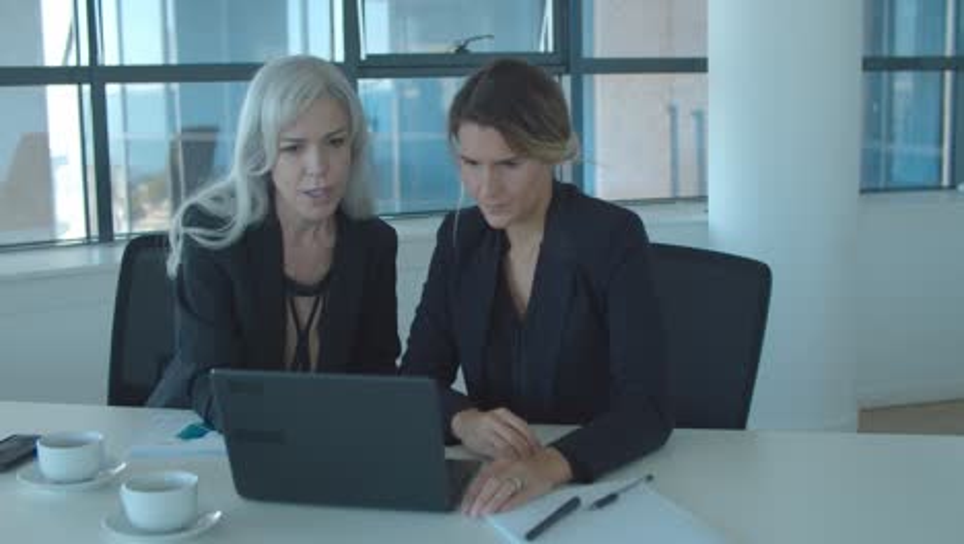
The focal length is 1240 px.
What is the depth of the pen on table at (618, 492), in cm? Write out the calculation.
Endpoints: (590, 509), (652, 474)
Physical size ≈ 9.0 cm
Size in pixels = √((652 - 590)² + (509 - 474)²) = 71 px
Distance = focal length · physical size / size in pixels = 1240 · 9.0 / 71 = 157.2 cm
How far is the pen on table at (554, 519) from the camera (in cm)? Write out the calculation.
Endpoints: (524, 539), (581, 498)
Physical size ≈ 8.5 cm
Size in pixels = √((581 - 524)² + (539 - 498)²) = 70 px
Distance = focal length · physical size / size in pixels = 1240 · 8.5 / 70 = 150.6 cm
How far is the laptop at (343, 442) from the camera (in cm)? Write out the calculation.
Endpoints: (226, 453), (477, 463)
Physical size ≈ 31.3 cm
Size in pixels = √((477 - 226)² + (463 - 453)²) = 251 px
Distance = focal length · physical size / size in pixels = 1240 · 31.3 / 251 = 154.6 cm
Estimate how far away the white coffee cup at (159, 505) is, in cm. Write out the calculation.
Endpoints: (120, 501), (198, 501)
Physical size ≈ 9.2 cm
Size in pixels = 198 - 120 = 78 px
Distance = focal length · physical size / size in pixels = 1240 · 9.2 / 78 = 146.3 cm
